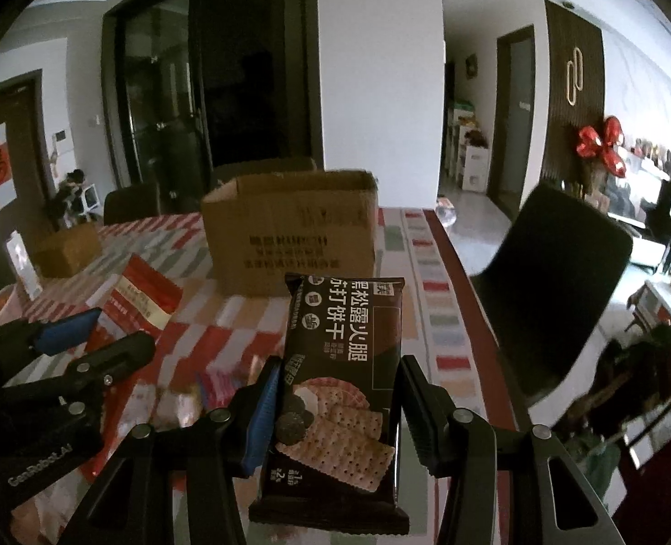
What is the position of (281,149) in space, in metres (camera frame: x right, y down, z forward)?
(-0.324, -0.735, 1.541)

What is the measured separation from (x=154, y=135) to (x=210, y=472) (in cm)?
211.8

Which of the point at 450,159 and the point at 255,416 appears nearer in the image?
the point at 255,416

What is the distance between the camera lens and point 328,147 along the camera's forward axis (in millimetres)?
1343

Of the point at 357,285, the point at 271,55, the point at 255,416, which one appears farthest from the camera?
the point at 271,55

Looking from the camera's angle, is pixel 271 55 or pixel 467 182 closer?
pixel 271 55

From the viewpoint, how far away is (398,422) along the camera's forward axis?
0.096 m

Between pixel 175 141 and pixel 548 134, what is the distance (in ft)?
9.223

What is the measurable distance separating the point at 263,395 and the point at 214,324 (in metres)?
0.319

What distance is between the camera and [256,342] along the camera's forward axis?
33.7cm

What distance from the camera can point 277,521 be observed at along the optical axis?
0.064 m

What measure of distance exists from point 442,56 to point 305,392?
150.6 cm

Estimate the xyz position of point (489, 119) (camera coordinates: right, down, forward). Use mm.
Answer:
(1878, -1916, 2716)

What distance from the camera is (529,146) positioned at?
1.931 m

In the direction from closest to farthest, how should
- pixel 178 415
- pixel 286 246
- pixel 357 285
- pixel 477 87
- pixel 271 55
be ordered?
pixel 357 285 → pixel 178 415 → pixel 286 246 → pixel 271 55 → pixel 477 87

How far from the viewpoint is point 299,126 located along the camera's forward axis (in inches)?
55.99

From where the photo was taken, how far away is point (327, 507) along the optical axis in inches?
2.75

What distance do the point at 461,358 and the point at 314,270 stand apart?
0.724ft

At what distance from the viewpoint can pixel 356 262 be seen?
368 mm

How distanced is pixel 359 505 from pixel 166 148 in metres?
2.081

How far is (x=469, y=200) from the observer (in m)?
2.947

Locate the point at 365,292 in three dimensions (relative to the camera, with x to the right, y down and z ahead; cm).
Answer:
(1.4, 0.9, 13.1)

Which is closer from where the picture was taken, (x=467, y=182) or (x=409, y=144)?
(x=409, y=144)
